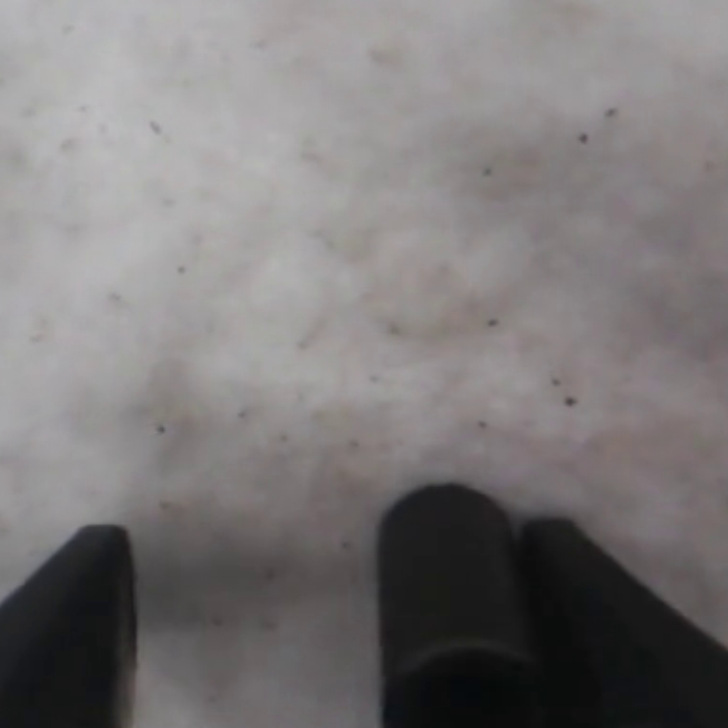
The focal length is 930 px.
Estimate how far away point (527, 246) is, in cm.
10.8
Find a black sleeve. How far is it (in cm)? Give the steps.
Position in the image: (459, 654)
Opposite edges: (381, 644), (529, 637)
Apparent span = √((529 − 381)² + (644 − 637)²) = 148 px
True span ≈ 1.5 cm
Depth = focal length × true span / apparent span = 930 × 1.5 / 148 = 9.4 cm
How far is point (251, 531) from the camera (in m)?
0.120
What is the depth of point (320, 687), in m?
0.125
